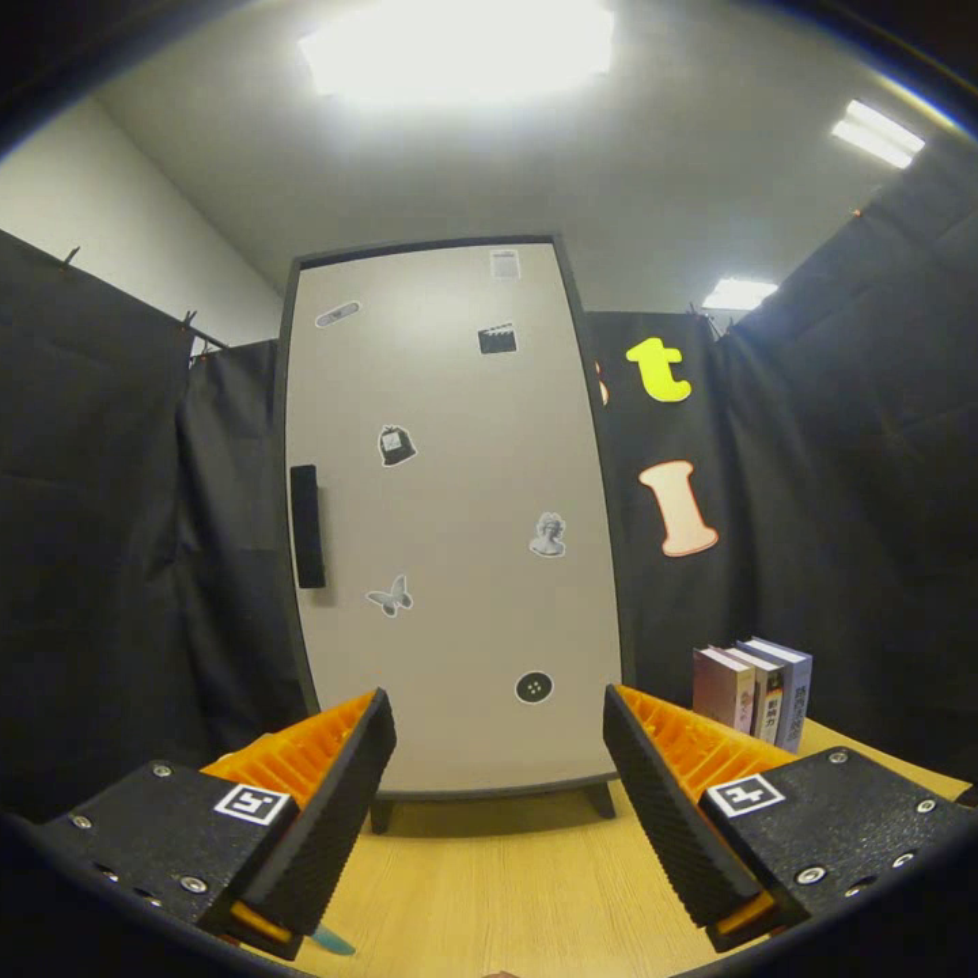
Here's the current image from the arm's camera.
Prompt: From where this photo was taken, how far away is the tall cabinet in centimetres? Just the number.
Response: 43.3

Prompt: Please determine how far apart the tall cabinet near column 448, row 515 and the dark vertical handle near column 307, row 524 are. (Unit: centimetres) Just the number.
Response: 14.3

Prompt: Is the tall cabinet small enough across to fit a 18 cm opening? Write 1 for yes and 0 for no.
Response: 0

